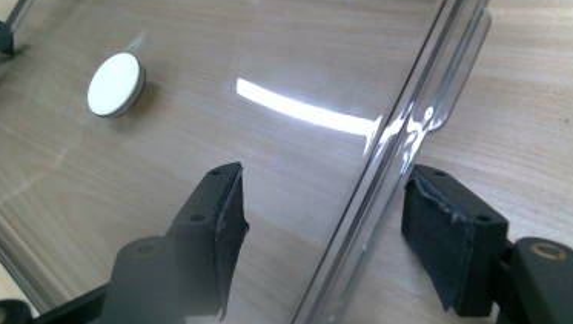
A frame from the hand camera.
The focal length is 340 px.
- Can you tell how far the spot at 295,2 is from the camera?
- Approx. 169 mm
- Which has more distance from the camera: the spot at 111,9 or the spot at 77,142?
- The spot at 111,9
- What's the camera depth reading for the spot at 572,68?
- Approx. 108 mm
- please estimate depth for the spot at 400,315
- Approx. 98 mm
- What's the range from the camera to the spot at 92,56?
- Approx. 221 mm
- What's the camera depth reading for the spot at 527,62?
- Approx. 114 mm
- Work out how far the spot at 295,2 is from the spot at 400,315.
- Approx. 148 mm
